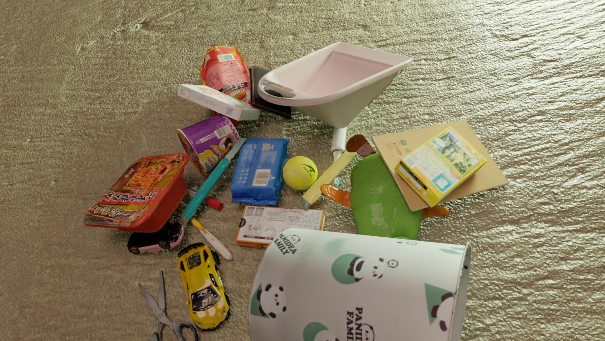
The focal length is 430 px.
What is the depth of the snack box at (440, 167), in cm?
71.3
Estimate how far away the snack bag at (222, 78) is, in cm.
99.8
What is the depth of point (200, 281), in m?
0.726
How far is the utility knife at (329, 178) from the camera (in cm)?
80.3
